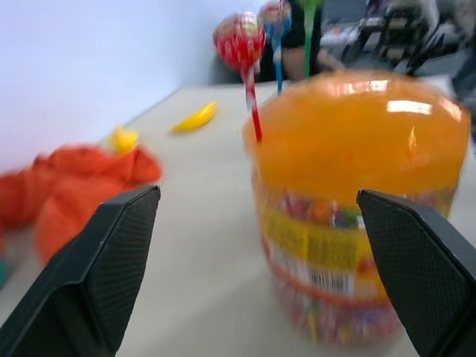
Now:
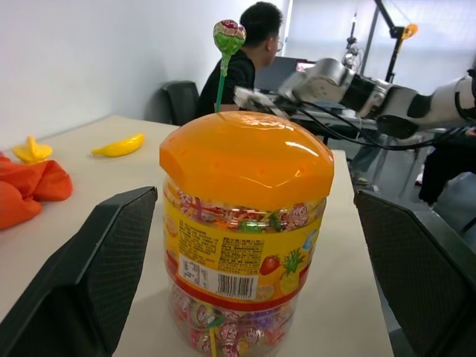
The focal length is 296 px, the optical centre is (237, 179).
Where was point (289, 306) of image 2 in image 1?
hidden
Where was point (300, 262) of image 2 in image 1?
hidden
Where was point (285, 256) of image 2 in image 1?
hidden
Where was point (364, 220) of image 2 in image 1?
on the gripper
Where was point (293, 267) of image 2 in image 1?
hidden
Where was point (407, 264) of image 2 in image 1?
on the gripper
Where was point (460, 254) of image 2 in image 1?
on the gripper
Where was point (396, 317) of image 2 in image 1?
on the gripper
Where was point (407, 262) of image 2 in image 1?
on the gripper
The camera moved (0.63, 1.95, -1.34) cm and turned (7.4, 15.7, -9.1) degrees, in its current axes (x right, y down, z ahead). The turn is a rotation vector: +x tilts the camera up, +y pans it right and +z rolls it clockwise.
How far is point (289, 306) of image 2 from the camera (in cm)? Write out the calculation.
Same point in image 1: hidden, so can't triangulate
Depth: about 21.3 cm
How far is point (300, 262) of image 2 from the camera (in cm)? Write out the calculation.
Same point in image 1: hidden, so can't triangulate
Depth: about 19.0 cm
